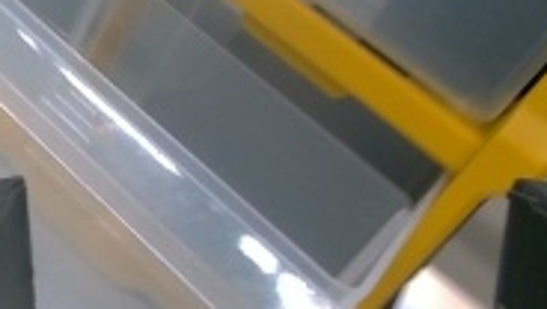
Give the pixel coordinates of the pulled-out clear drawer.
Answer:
[144,206]

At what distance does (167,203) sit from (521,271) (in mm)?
57

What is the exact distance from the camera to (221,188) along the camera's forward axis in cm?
11.4

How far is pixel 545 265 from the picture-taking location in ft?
0.300

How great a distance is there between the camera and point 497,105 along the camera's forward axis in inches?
7.21

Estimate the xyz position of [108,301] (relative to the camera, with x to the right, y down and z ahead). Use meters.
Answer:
(-0.036, 0.032, 0.138)

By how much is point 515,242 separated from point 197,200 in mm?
51

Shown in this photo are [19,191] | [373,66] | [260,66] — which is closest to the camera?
[19,191]

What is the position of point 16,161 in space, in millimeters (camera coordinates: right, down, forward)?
(-56, 2, 137)

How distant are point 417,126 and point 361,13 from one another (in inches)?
1.47

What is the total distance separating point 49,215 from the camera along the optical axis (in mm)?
137

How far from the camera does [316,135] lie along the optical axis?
0.659ft

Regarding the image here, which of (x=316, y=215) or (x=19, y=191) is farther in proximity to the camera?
(x=316, y=215)

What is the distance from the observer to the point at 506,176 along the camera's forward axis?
6.89 inches

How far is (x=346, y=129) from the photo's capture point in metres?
0.198

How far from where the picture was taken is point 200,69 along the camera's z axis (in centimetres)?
21.4

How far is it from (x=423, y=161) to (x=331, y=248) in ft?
0.129

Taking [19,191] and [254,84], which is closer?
[19,191]
